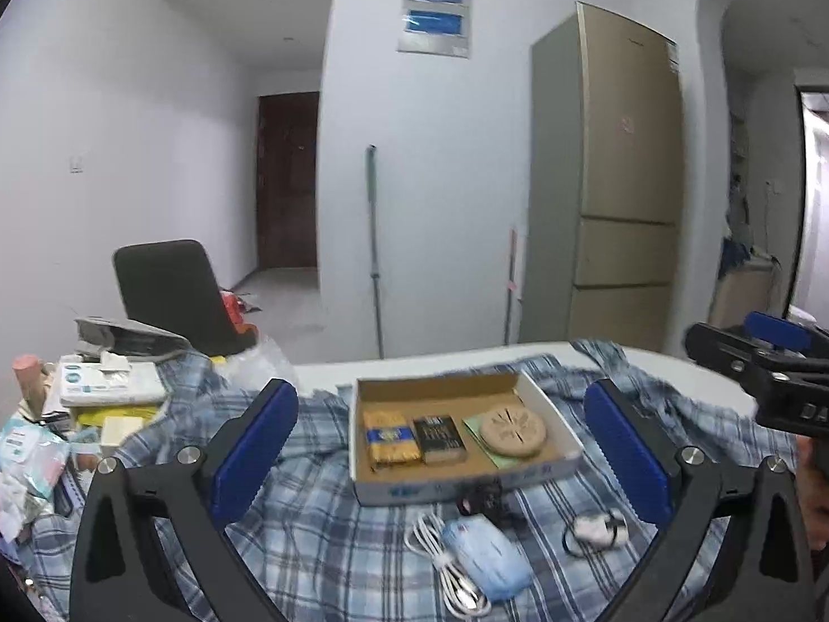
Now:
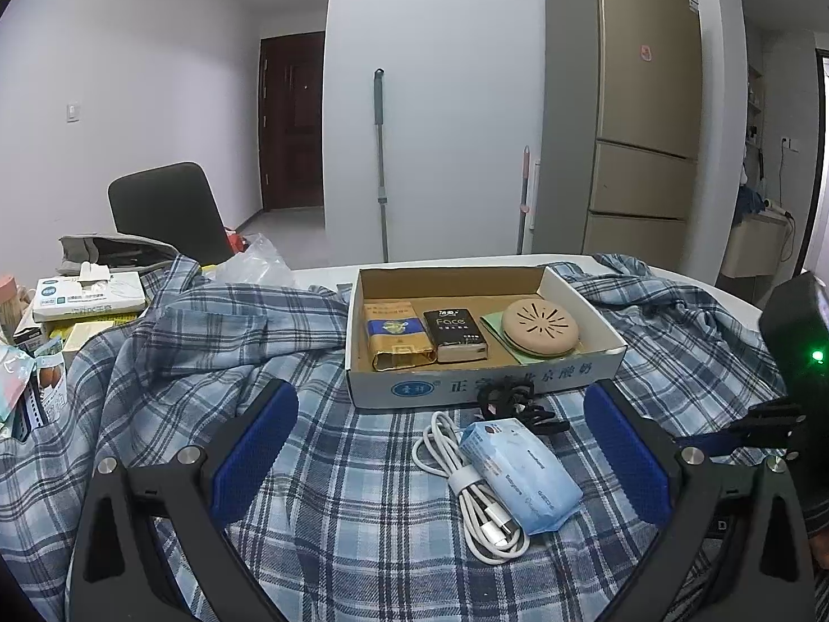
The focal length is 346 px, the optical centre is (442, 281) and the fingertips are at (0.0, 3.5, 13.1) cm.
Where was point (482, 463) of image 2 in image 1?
[456, 550]
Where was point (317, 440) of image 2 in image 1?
[330, 529]
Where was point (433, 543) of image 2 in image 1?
[420, 604]
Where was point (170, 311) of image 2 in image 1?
[198, 420]
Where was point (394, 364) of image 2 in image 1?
[389, 467]
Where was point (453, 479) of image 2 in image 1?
[435, 560]
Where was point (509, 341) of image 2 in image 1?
[485, 444]
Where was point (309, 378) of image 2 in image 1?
[320, 477]
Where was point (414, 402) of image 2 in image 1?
[406, 500]
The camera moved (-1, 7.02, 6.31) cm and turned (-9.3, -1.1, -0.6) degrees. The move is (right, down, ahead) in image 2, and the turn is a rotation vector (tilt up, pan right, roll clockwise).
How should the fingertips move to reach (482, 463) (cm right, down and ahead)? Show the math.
Match in image 1: (456, 550)
Lens distortion: too large to triangulate
Estimated depth ≈ 17.7 cm
Right of the camera ≈ 2.3 cm
Down from the camera ≈ 10.4 cm
From the fingertips = (right, down, depth) - fingertips = (2.3, 10.4, 17.7) - (0.0, 3.5, 13.1) = (2.3, 6.9, 4.6) cm
Would the fingertips close on that exact spot? no
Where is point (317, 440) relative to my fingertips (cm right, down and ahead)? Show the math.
Match in image 1: (330, 529)
Lens distortion: too large to triangulate
Estimated depth ≈ 22.1 cm
Right of the camera ≈ -9.1 cm
Down from the camera ≈ 11.6 cm
From the fingertips = (right, down, depth) - fingertips = (-9.1, 11.6, 22.1) - (0.0, 3.5, 13.1) = (-9.1, 8.1, 9.0) cm
Would the fingertips close on that exact spot? no
